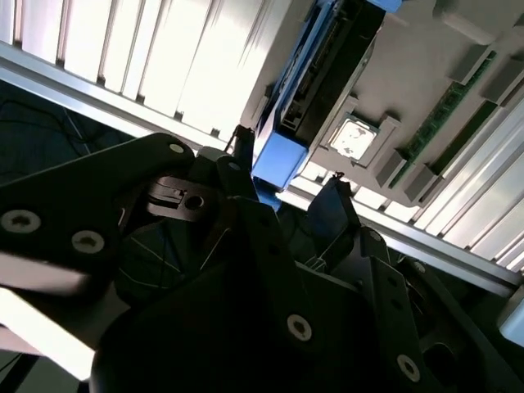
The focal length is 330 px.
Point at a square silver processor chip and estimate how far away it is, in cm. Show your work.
Pixel: (355, 135)
Endpoints: (343, 155), (363, 123)
Apparent size = √((363 - 343)² + (155 - 123)²) = 38 px
True size ≈ 3.4 cm
Depth = focal length × true size / apparent size = 330 × 3.4 / 38 = 29.5 cm
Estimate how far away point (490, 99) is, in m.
0.273
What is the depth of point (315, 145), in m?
0.172
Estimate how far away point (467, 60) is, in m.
0.264
